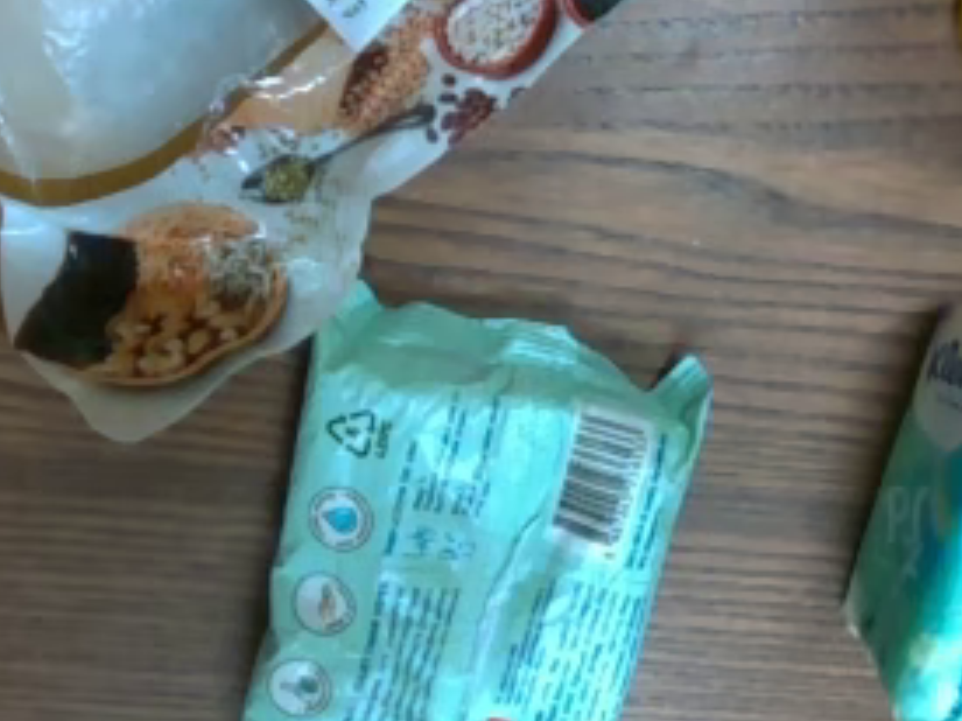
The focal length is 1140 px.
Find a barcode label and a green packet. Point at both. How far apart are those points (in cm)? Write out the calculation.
Barcode label: pixel (610, 456), depth ≈ 21.8 cm
Green packet: pixel (494, 467), depth ≈ 21.8 cm
Gap in the image plane ≈ 2.2 cm
Depth gap = 21.8 - 21.8 = 0.0 cm
Total distance = √(gap in the image plane² + depth gap²) = √(2.2² + 0.0²) = 2.2 cm
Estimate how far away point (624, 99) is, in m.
0.219
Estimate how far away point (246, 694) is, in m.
0.257
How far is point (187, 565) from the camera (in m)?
0.247
